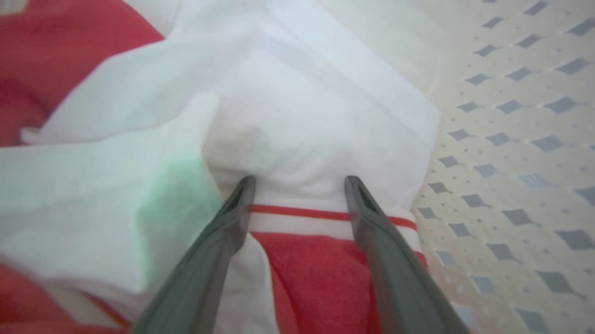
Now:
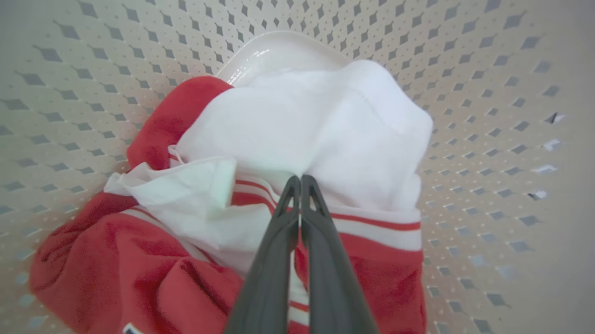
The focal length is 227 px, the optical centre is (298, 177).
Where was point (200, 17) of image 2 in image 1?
out of view
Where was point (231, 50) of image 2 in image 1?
out of view
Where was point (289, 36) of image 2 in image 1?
out of view
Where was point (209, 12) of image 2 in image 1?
out of view
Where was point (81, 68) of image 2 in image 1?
out of view
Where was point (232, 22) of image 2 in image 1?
out of view
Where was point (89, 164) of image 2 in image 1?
out of view
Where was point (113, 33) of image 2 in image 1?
out of view
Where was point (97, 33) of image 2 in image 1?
out of view
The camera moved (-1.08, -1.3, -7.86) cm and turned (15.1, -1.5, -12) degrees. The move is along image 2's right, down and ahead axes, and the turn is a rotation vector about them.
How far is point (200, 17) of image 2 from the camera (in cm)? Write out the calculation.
Same point in image 1: out of view, so can't triangulate
Depth ≈ 14.0 cm
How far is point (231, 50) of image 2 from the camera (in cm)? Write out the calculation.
Same point in image 1: out of view, so can't triangulate
Depth ≈ 17.3 cm
